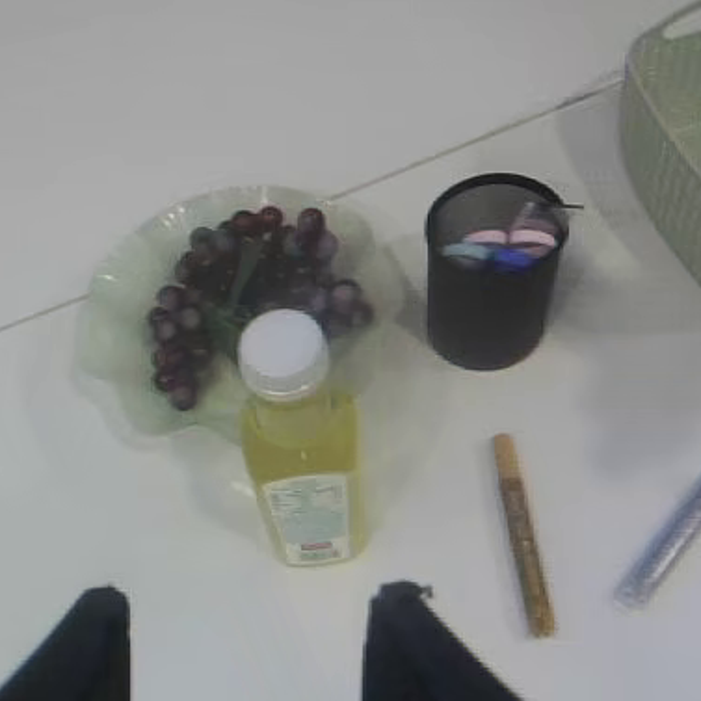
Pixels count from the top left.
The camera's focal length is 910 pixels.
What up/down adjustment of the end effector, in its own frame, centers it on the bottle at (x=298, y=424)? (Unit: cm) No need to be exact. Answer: Down: 9 centimeters
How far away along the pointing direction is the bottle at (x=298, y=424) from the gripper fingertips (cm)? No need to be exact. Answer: 30 centimeters
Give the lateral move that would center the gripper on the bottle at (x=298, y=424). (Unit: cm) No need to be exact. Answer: Right: 3 centimeters
